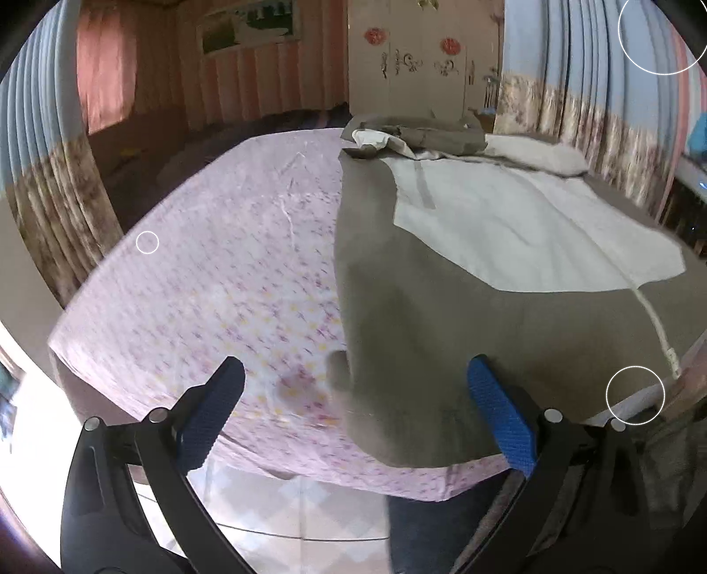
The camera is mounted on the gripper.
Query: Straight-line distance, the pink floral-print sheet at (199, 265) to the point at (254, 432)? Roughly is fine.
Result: around 0.14 m
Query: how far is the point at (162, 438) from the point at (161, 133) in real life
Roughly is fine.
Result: around 3.57 m
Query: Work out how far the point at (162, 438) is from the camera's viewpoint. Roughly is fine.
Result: around 0.05 m
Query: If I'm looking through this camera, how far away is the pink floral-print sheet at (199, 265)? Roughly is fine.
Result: around 0.20 m
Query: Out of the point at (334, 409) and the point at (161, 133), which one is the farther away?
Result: the point at (161, 133)
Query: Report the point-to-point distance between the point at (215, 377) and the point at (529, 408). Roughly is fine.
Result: around 0.11 m
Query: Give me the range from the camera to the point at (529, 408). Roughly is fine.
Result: around 0.07 m
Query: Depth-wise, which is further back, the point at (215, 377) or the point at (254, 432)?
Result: the point at (254, 432)
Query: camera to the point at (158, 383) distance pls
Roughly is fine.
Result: around 0.13 m
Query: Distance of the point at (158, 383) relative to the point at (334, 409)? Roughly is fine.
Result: around 0.11 m
